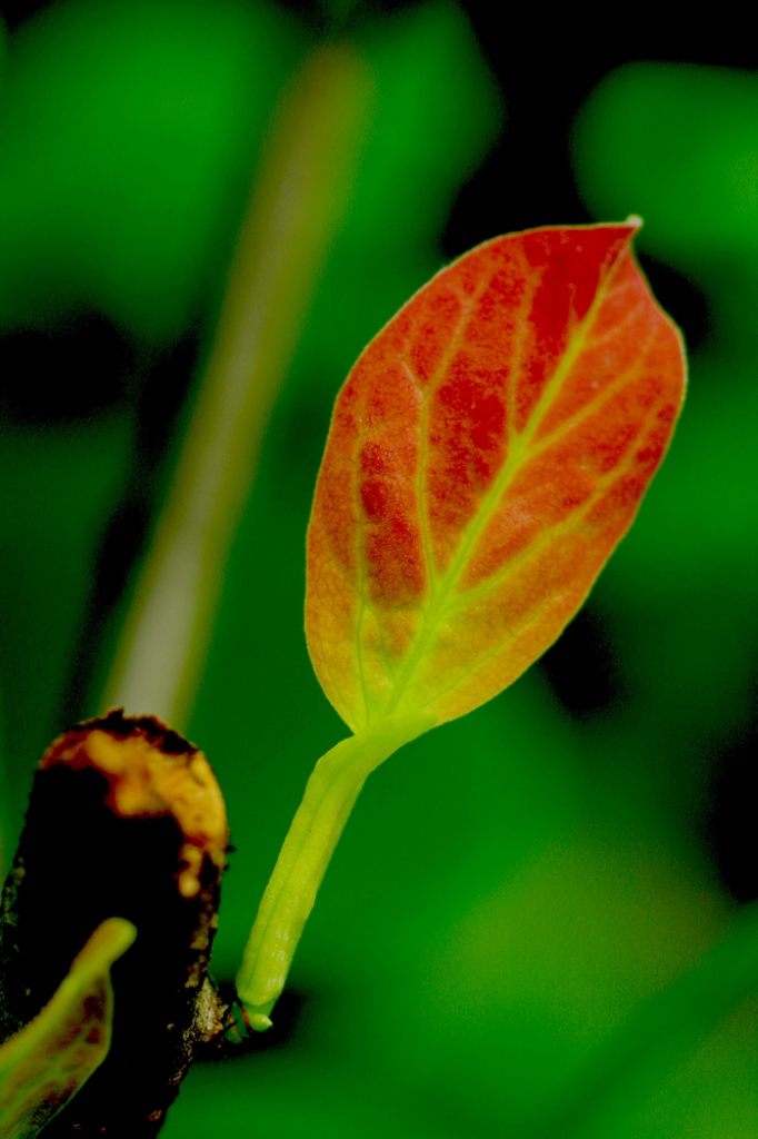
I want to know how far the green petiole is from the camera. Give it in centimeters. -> Around 7.3 centimetres.
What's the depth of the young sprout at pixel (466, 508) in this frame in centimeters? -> Around 7.2 centimetres.
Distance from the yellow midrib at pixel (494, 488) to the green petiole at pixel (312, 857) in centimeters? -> Around 2.0 centimetres.
